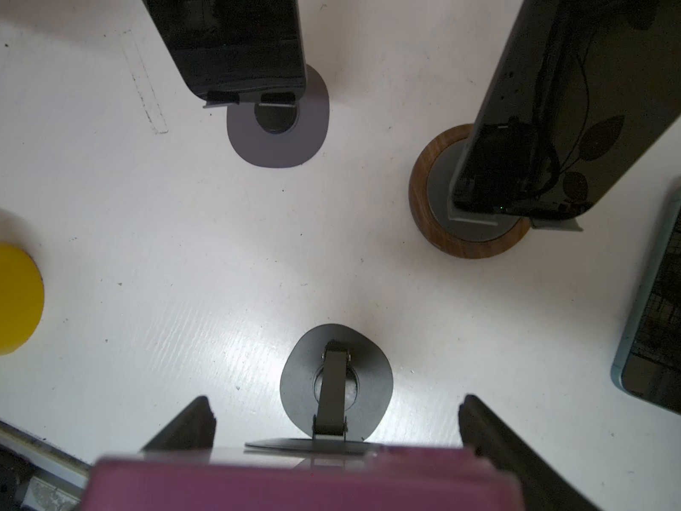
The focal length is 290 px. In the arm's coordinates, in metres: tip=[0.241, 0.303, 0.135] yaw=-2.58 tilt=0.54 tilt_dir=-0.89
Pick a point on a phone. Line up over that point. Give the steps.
Phone: at (674, 368)
Going straight down, the gripper lands at: (344, 332)
Gap right in the image ≈ 0.226 m
Gap up in the image ≈ -0.019 m
Image right, in the arm's axes = (cos(yaw), sin(yaw)) = (cos(-2.58), sin(-2.58)) = (-0.846, -0.533)
Image up, in the arm's axes = (-sin(yaw), cos(yaw)) = (0.533, -0.846)
Move = gap right × image right + gap up × image up = 0.226 × (-0.846, -0.533) + (-0.019) × (0.533, -0.846) = (-0.201, -0.104) m
New position = tip + move = (0.241, 0.303) + (-0.201, -0.104) = (0.040, 0.199) m
Distance to move = √((-0.201)² + (-0.104)²) = 0.226 m
Already lined up (within 0.02 m)? 0.226 ≥ 0.02, so no
